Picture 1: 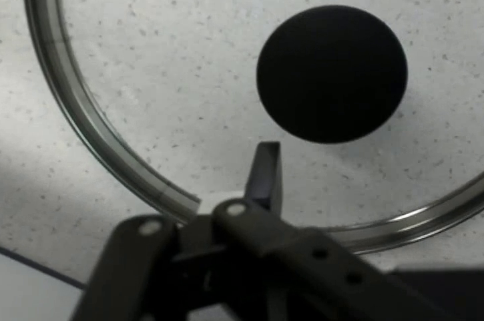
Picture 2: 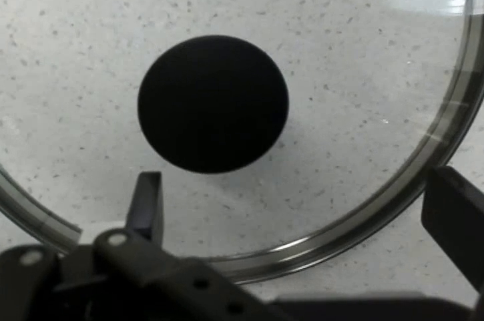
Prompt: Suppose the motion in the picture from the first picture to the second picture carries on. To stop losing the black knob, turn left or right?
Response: Left

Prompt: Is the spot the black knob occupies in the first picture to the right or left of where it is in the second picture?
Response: Right

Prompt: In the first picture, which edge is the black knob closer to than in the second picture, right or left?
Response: Right

